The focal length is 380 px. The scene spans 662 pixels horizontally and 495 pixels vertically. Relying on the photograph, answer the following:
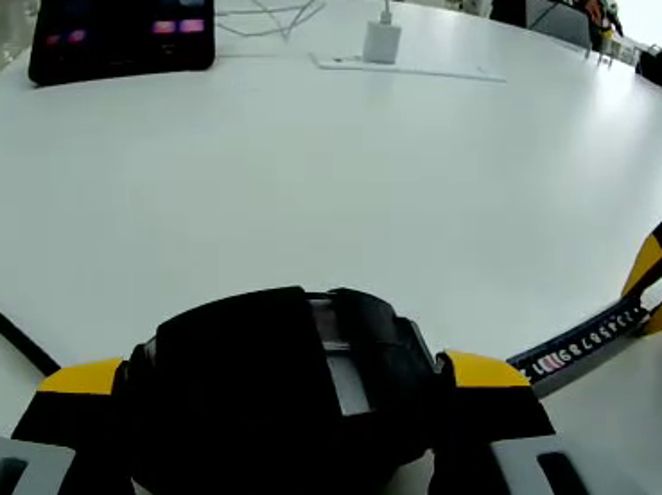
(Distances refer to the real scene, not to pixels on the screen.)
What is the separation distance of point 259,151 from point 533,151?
281 millimetres

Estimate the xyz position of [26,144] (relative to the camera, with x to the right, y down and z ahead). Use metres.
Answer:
(-0.261, -0.078, 0.239)

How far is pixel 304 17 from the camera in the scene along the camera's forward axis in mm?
634

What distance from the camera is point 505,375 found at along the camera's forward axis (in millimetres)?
92

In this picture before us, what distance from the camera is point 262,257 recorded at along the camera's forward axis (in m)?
0.21

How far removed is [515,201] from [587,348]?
14.6 centimetres

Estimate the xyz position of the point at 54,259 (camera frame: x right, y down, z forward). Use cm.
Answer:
(-15.4, 1.3, 17.3)

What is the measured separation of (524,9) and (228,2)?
1.16 metres

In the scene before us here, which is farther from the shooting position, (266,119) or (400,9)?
(400,9)

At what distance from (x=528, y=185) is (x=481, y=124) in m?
0.11

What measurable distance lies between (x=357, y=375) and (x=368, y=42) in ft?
1.51

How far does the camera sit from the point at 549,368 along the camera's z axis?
6.34 inches

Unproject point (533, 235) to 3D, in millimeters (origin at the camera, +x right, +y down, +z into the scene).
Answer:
(151, -4, 255)

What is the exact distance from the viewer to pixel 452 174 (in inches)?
11.63

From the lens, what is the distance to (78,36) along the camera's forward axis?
317 mm

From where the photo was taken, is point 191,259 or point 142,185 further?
point 142,185

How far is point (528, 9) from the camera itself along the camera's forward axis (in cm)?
110.9

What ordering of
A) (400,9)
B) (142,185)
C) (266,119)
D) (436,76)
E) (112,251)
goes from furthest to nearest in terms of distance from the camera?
(400,9), (436,76), (266,119), (142,185), (112,251)

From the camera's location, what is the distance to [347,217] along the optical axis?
0.24 metres

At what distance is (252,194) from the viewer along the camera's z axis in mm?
243

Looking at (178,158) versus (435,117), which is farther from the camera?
(435,117)

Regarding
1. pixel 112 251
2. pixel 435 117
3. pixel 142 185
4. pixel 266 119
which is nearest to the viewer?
pixel 112 251

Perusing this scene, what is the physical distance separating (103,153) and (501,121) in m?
0.41
